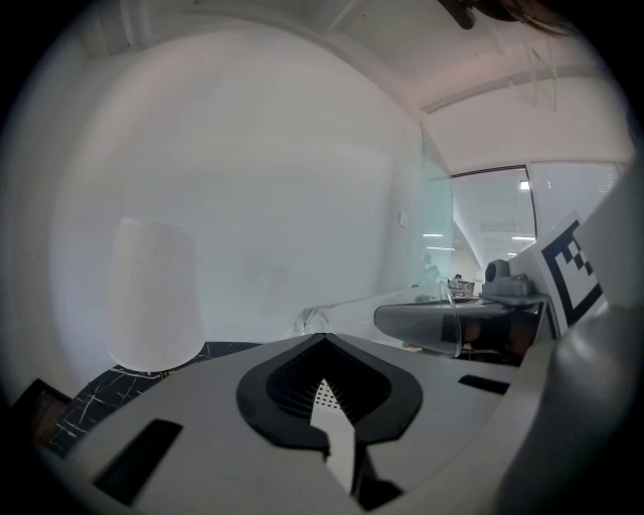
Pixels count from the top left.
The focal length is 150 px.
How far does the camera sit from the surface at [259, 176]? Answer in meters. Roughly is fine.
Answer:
0.50 meters
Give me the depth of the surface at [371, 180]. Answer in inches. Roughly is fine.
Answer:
30 inches
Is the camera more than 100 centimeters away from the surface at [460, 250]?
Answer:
yes
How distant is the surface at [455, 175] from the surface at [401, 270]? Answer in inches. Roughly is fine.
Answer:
58 inches
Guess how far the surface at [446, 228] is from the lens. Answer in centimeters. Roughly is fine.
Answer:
120 centimeters
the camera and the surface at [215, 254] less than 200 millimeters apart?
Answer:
no
